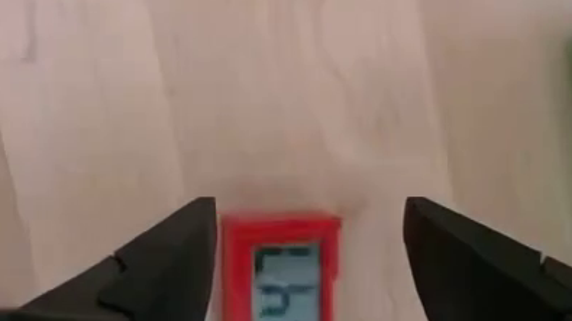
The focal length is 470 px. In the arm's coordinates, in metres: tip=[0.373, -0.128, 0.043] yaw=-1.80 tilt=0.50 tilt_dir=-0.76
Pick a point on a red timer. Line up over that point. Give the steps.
Red timer: pixel (280, 246)
Spot straight below the gripper: (261, 201)
Offset right in the picture ≈ 0.003 m
Offset up in the picture ≈ -0.014 m
Picture right, in the arm's axes = (cos(yaw), sin(yaw)) = (cos(-1.80), sin(-1.80)) = (-0.227, -0.974)
Picture up, in the arm's axes = (-sin(yaw), cos(yaw)) = (0.974, -0.227)
Move = offset right * picture right + offset up * picture up = 0.003 * (-0.227, -0.974) + (-0.014) * (0.974, -0.227) = (-0.014, 0.000) m
New position = tip + move = (0.373, -0.128) + (-0.014, 0.000) = (0.359, -0.128) m
Distance to move = sqrt((-0.014)^2 + 0.000^2) = 0.014 m
Lined up before moving (within 0.02 m)? 0.014 < 0.02, so yes
